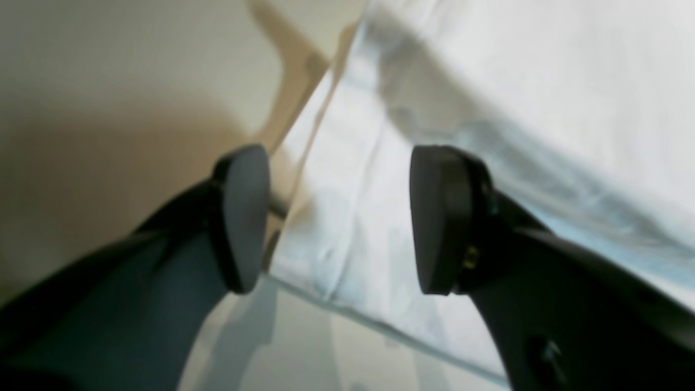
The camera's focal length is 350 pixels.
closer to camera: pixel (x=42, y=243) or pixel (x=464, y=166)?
Pixel (x=464, y=166), I think.

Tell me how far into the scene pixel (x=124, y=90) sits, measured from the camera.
The depth is 6.9 inches.

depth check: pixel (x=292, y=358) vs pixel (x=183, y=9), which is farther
That would be pixel (x=183, y=9).

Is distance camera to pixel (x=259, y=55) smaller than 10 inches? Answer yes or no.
yes

